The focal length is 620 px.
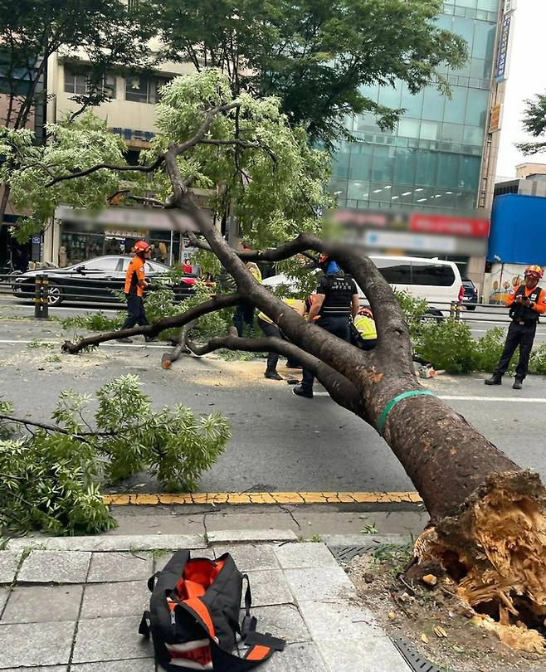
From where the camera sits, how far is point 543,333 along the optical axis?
17.8m

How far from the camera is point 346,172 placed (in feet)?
27.9

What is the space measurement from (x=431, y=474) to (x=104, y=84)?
22324 mm

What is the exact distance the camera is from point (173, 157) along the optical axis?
6590 millimetres

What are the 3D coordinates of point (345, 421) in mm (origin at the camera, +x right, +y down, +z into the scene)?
(781, 924, 6637)

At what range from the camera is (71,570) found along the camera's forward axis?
9.98 feet

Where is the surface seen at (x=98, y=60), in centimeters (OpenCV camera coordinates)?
(-584, -920, 2064)

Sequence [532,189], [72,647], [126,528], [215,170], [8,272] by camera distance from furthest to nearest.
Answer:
[8,272] > [532,189] > [215,170] > [126,528] > [72,647]

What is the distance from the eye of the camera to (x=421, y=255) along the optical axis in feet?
14.3

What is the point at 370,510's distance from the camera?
14.4 feet

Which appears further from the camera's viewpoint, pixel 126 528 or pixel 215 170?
pixel 215 170

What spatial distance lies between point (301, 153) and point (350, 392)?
6216 millimetres

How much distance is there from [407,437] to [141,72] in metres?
21.0

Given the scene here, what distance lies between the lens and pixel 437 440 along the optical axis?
10.3ft

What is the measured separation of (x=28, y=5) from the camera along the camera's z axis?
18203 millimetres

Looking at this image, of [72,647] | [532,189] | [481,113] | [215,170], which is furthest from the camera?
[532,189]

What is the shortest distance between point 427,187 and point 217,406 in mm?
3214

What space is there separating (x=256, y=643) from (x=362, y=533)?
1.50 m

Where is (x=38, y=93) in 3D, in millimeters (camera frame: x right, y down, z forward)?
(-8945, -9262, 23547)

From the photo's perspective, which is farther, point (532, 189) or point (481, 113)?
point (532, 189)

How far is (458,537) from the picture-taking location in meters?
2.68

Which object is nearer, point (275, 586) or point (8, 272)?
point (275, 586)

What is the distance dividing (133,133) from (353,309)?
18500 mm
